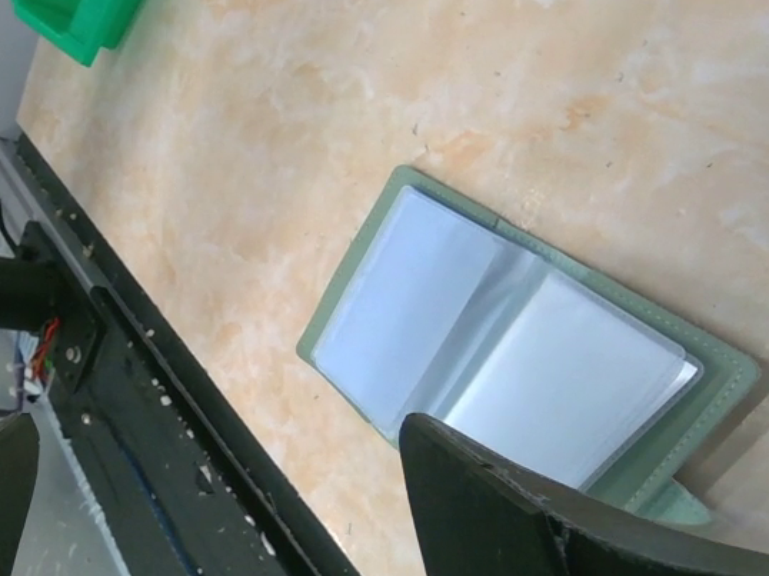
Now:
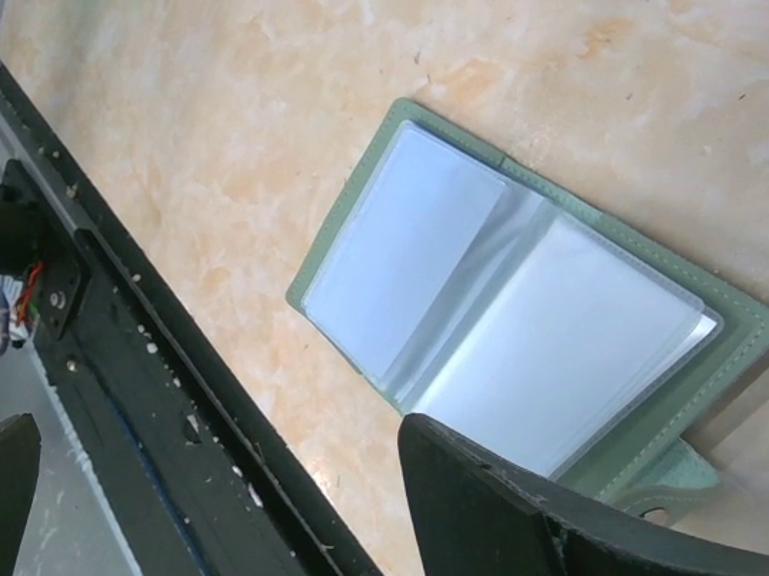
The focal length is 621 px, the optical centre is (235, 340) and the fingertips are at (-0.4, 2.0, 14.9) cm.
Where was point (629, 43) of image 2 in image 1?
[606, 118]
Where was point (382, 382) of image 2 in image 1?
[390, 430]
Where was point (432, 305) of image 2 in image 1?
[435, 356]
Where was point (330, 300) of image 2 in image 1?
[339, 353]
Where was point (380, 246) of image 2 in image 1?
[385, 301]
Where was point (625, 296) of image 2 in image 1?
[613, 345]
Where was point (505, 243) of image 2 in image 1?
[502, 298]
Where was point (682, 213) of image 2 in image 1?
[663, 269]
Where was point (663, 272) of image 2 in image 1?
[648, 322]
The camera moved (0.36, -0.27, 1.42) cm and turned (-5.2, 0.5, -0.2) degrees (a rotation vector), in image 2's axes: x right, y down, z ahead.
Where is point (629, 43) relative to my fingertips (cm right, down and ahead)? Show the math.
Same point in image 1: (606, 118)
Lens distortion: small
Corrected for the turn = (606, 118) rotated by (5.2, -0.5, 0.2) degrees = (613, 55)
Shift in x = 613 - 629 = -16 px
Pixels from centre = 613 - 235 = 378 px
Depth = (focal length × move right - pixels from centre × move ahead) / shift = (621 × 0.36 - 378 × 1.42) / (-16) = (223.56 - 536.76) / (-16) = -313.2 / (-16) = 19.6 cm
Right of the camera ≈ 12.7 cm
Down from the camera ≈ -9.5 cm
From the fingertips = (right, down, depth) - fingertips = (12.7, -9.5, 19.6) - (-0.4, 2.0, 14.9) = (13.1, -11.5, 4.7) cm
Would closing now pinch that exact spot? no
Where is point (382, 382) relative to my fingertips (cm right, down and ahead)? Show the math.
Same point in image 1: (390, 430)
Lens distortion: small
Corrected for the turn = (390, 430) rotated by (5.2, -0.5, 0.2) degrees = (383, 373)
Shift in y = 373 - 382 = -9 px, too small to triangulate
Depth ≈ 25.4 cm
Right of the camera = (x - centre x) × depth / focal length = (382 - 235) × 25.4 / 621 = 6.0 cm
Down from the camera = (y - centre y) × depth / focal length = (382 - 340) × 25.4 / 621 = 1.7 cm
From the fingertips = (right, down, depth) - fingertips = (6.0, 1.7, 25.4) - (-0.4, 2.0, 14.9) = (6.4, -0.3, 10.5) cm
Would closing now pinch that exact spot? no
